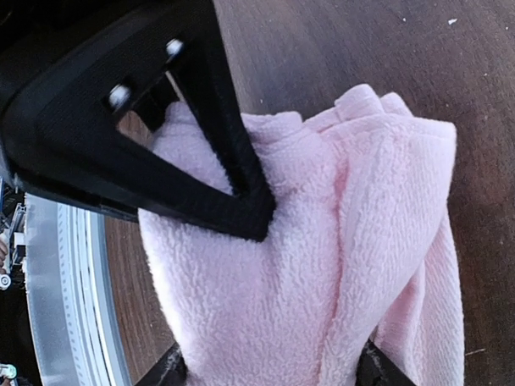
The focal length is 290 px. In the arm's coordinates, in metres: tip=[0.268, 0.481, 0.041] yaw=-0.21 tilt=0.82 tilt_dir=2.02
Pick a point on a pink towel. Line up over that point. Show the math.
Pink towel: at (273, 319)
Spot straight below the gripper: (273, 355)
Gap right in the image ≈ 0.010 m
Gap up in the image ≈ 0.017 m
Image right, in the arm's axes = (cos(yaw), sin(yaw)) = (cos(-0.21), sin(-0.21)) = (0.978, -0.208)
Image up, in the arm's axes = (-sin(yaw), cos(yaw)) = (0.208, 0.978)
Move = gap right × image right + gap up × image up = 0.010 × (0.978, -0.208) + 0.017 × (0.208, 0.978) = (0.013, 0.015) m
Goal = tip + move = (0.268, 0.481) + (0.013, 0.015) = (0.281, 0.496) m
Distance to move = √(0.013² + 0.015²) = 0.01985 m
Lined up to begin with (within 0.02 m)? 0.01985 < 0.02, so yes
